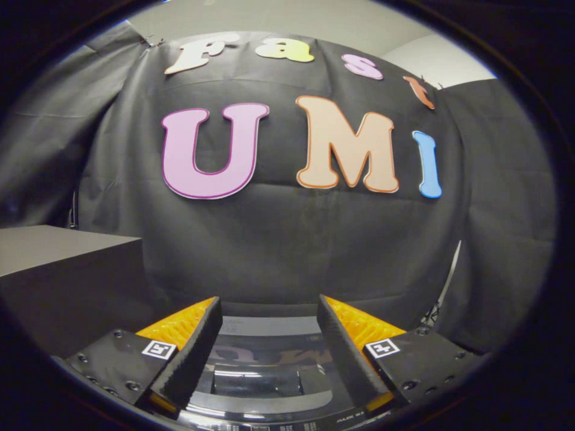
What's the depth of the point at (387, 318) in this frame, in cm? 57.3cm
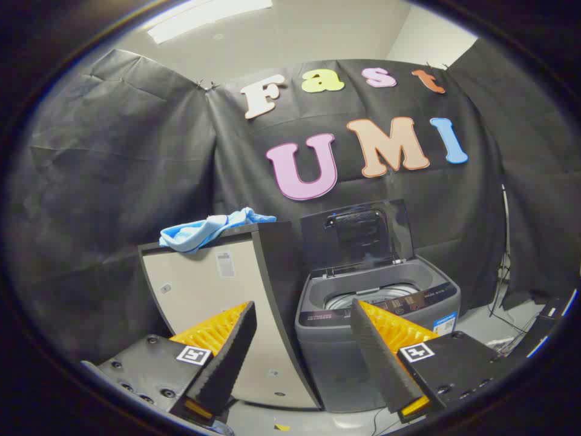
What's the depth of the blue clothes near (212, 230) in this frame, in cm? 31.1cm
